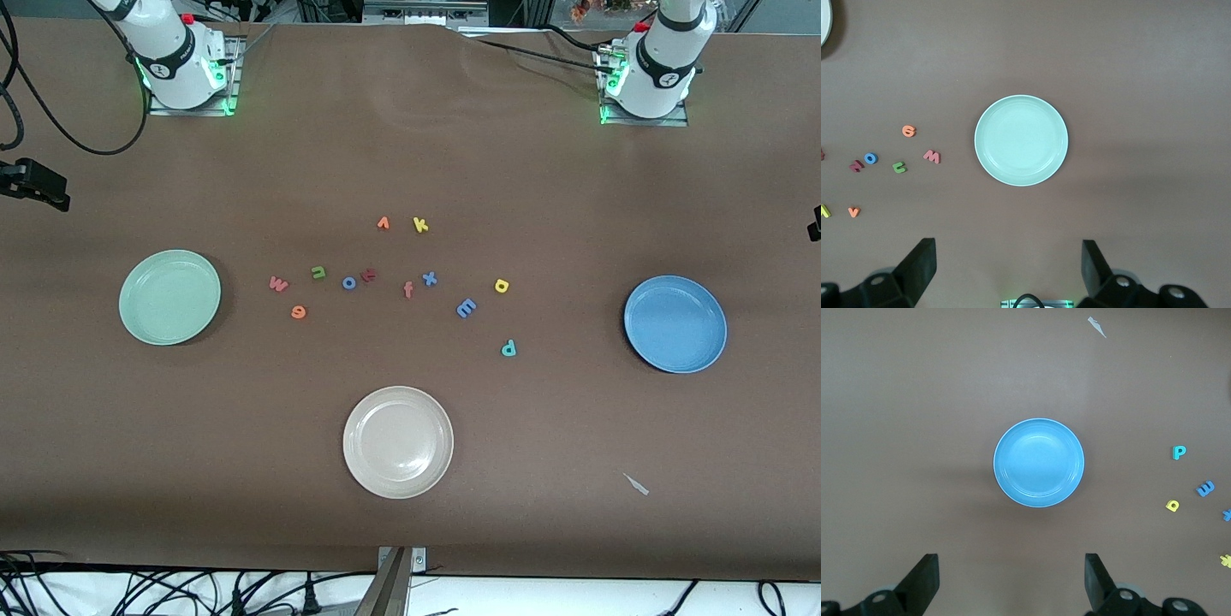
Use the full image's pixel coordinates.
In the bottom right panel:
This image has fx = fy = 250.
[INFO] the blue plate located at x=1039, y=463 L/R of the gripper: right
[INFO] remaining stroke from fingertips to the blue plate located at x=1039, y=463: 0.399 meters
